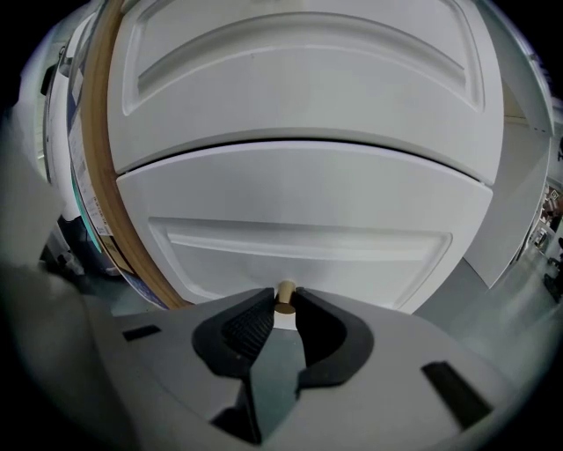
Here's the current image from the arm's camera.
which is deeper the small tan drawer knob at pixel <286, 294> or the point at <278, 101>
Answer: It would be the small tan drawer knob at pixel <286, 294>.
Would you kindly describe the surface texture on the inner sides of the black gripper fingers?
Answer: The inner sides of the black fingers have a ribbed texture of fine ridges.
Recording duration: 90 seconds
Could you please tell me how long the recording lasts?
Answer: 90 seconds
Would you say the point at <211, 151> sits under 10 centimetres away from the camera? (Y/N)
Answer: Y
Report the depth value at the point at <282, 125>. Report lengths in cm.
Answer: Maybe 6 centimetres.
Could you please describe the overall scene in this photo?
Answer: A black two-fingered gripper is positioned around a small tan knob on a white drawer front. Another white panel sits above it, with a wood-coloured edge to the left and a grey floor below. The view is strongly curved by a wide-angle lens, and the corners are dark.
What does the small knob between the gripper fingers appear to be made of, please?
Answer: It appears to be made of wood or a tan, brass-like metal.
